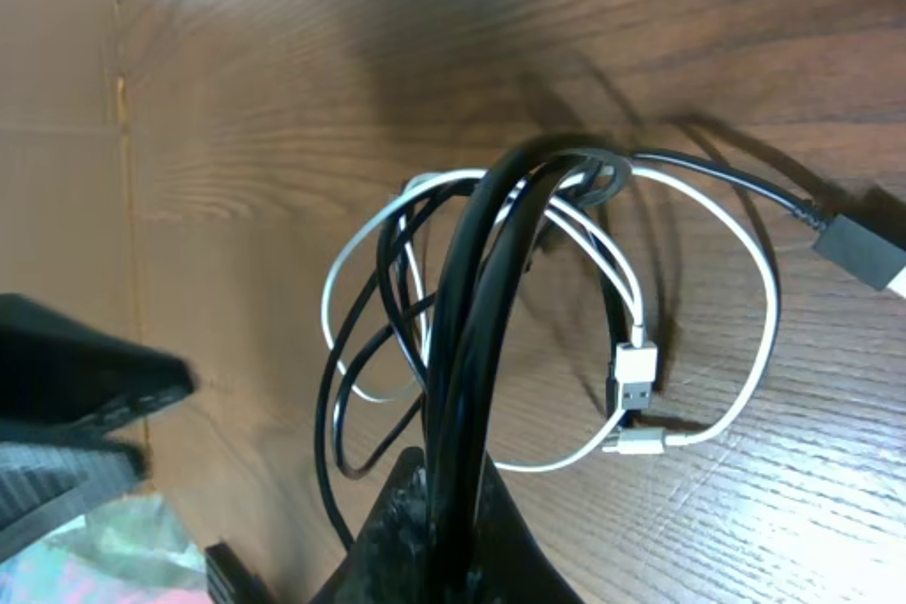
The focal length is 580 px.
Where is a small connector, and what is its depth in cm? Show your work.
Location: (878, 262)
Edges: (878, 288), (899, 247)
Apparent size = sqrt((899 - 878)^2 + (288 - 247)^2) = 46 px
Actual size ≈ 1.2 cm
Distance from the camera = focal length * actual size / apparent size = 580 * 1.2 / 46 = 15.1 cm
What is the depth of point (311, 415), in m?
0.461
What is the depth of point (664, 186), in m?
0.209
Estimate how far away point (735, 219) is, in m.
0.190
